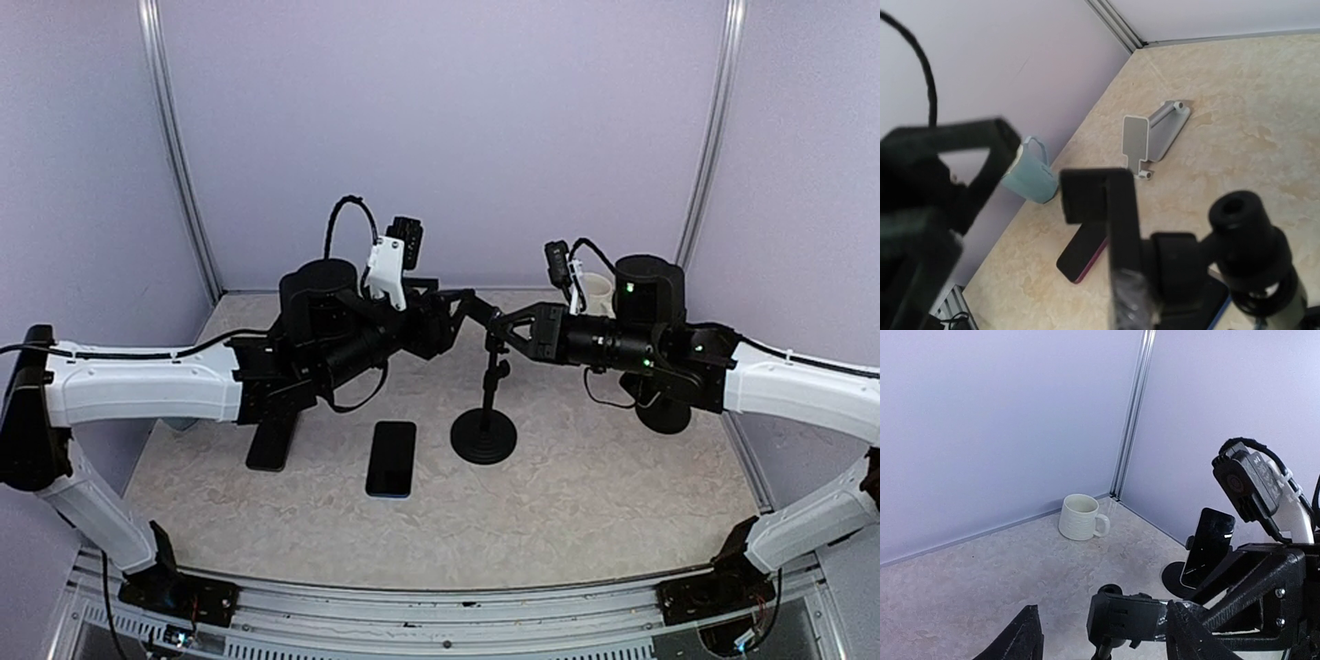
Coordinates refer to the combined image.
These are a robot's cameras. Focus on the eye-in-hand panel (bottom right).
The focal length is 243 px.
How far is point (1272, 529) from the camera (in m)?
0.143
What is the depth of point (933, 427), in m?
0.394
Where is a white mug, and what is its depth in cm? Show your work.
Pixel: (1081, 517)
Edges: (1059, 517), (1107, 517)
Span in pixels = 1107 - 1059 = 48 px
Physical span ≈ 12.0 cm
Distance = focal length · physical span / span in pixels = 243 · 12.0 / 48 = 60.8 cm
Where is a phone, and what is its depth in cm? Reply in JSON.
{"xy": [1210, 539], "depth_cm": 39.7}
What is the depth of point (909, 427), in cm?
35.6
